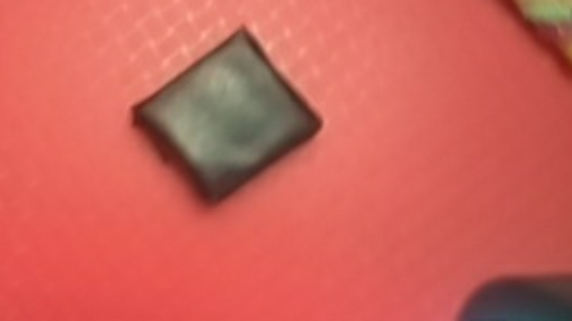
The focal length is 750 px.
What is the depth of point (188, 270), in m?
0.256
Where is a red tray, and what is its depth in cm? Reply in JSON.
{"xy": [53, 283], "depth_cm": 25.6}
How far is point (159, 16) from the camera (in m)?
0.263
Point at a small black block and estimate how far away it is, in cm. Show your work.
Location: (229, 114)
Endpoints: (175, 157), (281, 79)
Apparent span = sqrt((281 - 175)**2 + (157 - 79)**2) = 132 px
Physical span ~ 4.2 cm
Depth = focal length * physical span / apparent span = 750 * 4.2 / 132 = 23.9 cm
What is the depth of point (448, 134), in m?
0.259
